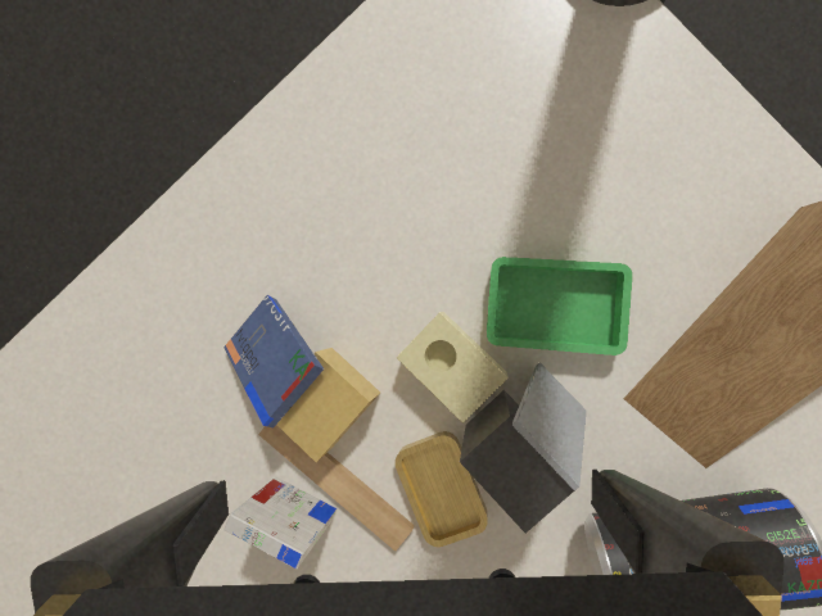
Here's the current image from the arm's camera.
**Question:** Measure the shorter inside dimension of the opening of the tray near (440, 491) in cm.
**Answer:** 3.9

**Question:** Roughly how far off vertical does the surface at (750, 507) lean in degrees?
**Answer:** 20

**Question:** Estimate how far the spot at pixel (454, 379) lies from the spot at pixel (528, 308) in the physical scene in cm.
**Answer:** 7.7

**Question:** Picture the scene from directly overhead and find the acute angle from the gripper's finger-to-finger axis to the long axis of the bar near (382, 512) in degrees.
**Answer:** 39

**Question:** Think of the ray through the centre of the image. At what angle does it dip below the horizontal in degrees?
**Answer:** 81

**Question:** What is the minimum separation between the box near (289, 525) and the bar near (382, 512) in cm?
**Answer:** 0.8

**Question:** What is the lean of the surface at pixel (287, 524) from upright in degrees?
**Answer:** 0

